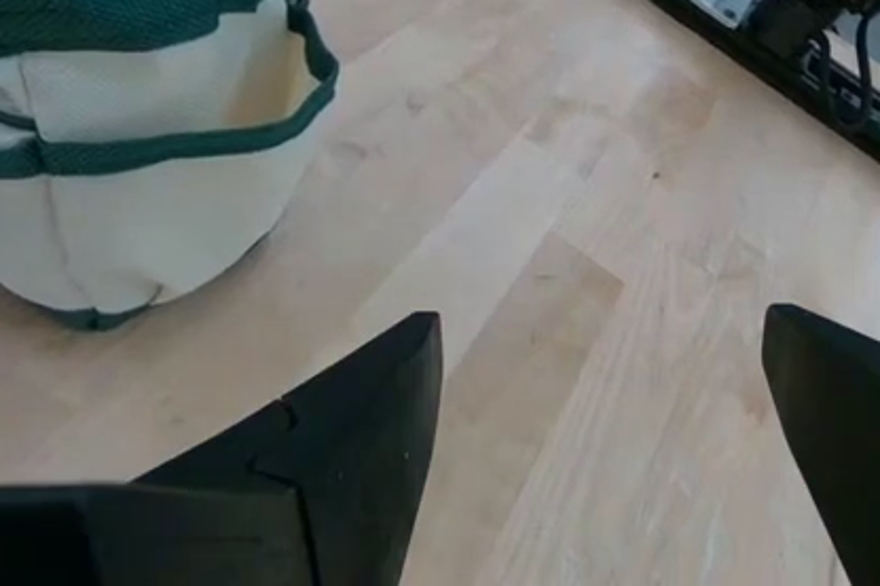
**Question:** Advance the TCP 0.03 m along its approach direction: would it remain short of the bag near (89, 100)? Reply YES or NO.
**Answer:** YES

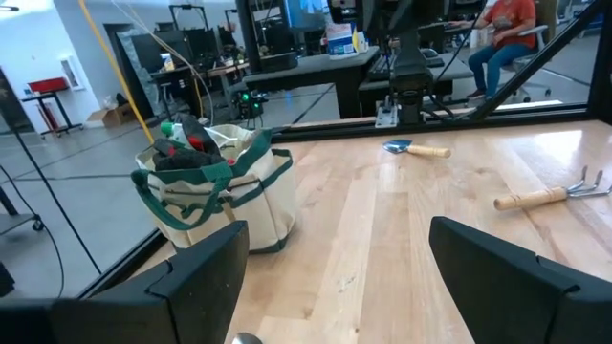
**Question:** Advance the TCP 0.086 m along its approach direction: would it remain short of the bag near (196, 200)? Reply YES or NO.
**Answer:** YES

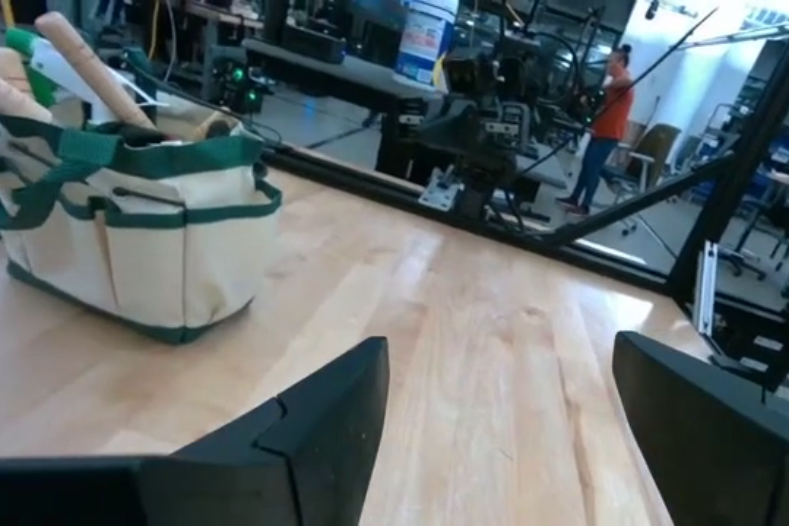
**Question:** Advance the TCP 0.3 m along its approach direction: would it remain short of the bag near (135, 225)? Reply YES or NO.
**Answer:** NO

